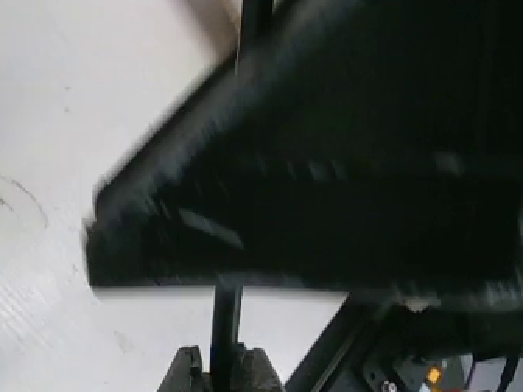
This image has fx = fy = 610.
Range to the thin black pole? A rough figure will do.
106 mm

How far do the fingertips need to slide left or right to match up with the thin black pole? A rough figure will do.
6 mm to the right

